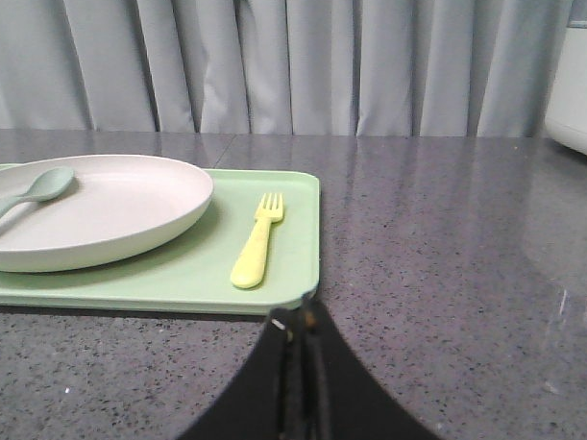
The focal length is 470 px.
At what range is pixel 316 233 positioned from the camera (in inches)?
14.90

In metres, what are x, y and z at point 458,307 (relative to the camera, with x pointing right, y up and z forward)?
(0.103, -0.055, 0.296)

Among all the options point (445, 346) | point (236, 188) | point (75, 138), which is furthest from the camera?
point (75, 138)

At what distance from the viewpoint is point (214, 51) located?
712 millimetres

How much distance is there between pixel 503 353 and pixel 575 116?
0.433 metres

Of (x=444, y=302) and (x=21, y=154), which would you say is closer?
(x=444, y=302)

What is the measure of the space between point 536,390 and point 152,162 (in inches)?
16.12

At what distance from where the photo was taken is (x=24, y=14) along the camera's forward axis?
0.717 m

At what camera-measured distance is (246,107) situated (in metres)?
0.752

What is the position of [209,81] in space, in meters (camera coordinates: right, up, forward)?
(-0.130, 0.217, 0.734)

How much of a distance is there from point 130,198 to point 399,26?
1.456ft

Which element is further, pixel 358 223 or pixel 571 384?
pixel 358 223

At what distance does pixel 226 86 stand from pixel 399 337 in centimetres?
56.3

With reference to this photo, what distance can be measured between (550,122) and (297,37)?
0.367 meters

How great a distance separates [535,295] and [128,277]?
274 mm

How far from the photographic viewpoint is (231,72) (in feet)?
2.377

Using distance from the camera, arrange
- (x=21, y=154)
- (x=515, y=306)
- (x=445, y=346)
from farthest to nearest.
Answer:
1. (x=21, y=154)
2. (x=515, y=306)
3. (x=445, y=346)

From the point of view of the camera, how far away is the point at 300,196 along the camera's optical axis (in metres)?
0.478

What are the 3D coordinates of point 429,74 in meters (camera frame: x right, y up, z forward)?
(0.201, 0.214, 0.691)

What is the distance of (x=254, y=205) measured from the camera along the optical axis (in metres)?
0.457

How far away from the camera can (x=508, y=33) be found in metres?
0.656

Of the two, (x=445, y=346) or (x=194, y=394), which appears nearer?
(x=194, y=394)

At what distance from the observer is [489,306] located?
0.297 metres
